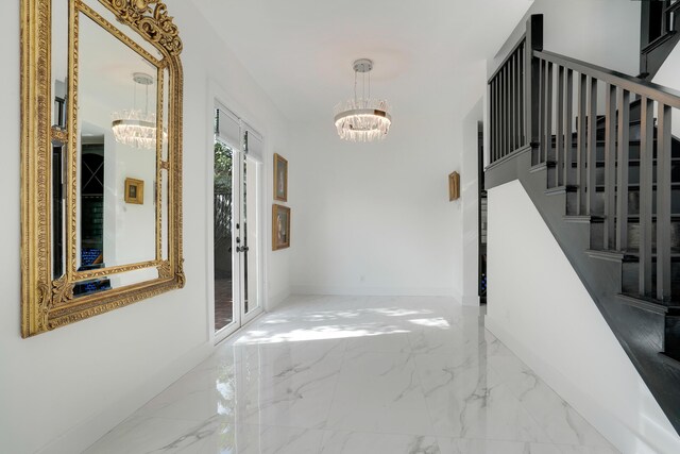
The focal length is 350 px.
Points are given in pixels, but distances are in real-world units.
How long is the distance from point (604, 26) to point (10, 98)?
4.63m

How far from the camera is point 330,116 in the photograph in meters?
5.99

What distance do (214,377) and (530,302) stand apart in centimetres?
274

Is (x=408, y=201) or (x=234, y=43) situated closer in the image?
(x=234, y=43)

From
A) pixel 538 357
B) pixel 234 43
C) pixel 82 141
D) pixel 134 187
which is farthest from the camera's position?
pixel 234 43

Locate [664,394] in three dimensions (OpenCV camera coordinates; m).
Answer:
(1.32, 0.68, 1.43)

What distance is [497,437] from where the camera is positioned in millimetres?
2023

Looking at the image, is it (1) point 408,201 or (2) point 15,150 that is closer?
(2) point 15,150

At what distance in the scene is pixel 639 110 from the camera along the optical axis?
2795mm

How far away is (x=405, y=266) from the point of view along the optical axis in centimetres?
619

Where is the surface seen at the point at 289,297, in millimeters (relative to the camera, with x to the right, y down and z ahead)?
(-879, 1222, 6117)

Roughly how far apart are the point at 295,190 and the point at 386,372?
4.08 metres

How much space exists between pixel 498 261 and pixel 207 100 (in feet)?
11.0

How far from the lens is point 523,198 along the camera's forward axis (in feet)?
10.2

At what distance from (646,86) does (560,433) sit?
190cm

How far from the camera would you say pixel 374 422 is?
2195 millimetres

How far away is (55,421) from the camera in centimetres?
177

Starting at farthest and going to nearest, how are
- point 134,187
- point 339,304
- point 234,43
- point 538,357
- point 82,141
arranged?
point 339,304 → point 234,43 → point 538,357 → point 134,187 → point 82,141

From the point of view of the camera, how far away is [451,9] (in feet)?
10.1

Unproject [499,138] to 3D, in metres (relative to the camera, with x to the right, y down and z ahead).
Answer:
(1.61, -0.89, 3.53)

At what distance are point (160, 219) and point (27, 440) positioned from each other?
1.42 metres

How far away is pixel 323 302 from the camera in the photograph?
18.6 ft

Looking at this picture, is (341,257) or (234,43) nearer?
(234,43)
